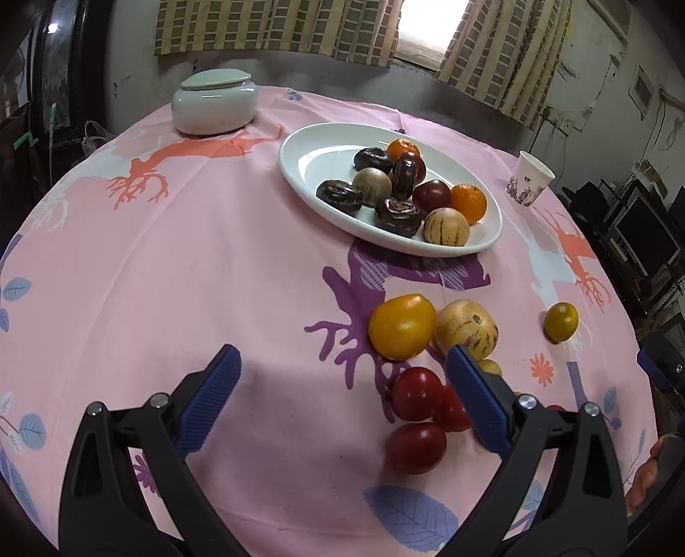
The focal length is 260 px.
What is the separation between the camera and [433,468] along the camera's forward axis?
4.03 inches

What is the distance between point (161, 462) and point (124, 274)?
0.17 meters

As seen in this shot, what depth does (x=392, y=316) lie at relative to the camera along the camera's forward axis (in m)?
0.14

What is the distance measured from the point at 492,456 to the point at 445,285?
14.3 centimetres

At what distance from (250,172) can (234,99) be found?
14.3 centimetres

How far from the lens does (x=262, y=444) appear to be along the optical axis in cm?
11.1

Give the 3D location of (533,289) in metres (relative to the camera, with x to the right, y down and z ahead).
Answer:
(0.212, 0.020, 0.237)

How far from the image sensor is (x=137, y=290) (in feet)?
0.47

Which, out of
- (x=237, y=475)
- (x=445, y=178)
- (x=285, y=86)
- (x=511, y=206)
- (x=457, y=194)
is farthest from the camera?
(x=285, y=86)

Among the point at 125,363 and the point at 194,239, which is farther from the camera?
the point at 194,239

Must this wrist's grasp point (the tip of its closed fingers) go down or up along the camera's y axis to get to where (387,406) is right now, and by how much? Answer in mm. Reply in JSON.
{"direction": "down", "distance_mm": 44}

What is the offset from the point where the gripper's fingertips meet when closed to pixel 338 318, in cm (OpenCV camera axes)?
(-0.3, -0.5, 3.9)

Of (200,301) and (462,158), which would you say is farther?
(462,158)

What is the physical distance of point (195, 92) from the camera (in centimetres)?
25.2

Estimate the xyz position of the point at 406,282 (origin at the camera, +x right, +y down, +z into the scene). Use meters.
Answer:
(0.050, 0.009, 0.201)

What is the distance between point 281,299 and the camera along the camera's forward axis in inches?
6.68

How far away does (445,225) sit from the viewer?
0.20 metres

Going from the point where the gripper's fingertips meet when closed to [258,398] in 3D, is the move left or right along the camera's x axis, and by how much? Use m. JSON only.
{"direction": "left", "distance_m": 0.046}

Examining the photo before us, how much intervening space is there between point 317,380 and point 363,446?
0.05m

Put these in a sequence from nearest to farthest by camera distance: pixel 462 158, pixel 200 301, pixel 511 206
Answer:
1. pixel 200 301
2. pixel 511 206
3. pixel 462 158

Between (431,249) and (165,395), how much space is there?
180mm

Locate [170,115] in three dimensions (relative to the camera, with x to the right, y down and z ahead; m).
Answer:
(-0.302, -0.275, 0.327)

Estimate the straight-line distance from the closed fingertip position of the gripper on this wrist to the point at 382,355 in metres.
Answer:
0.03

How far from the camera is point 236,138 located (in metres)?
0.30

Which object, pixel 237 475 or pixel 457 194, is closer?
pixel 237 475

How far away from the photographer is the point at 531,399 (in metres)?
0.06

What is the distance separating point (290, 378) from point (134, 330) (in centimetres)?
10.7
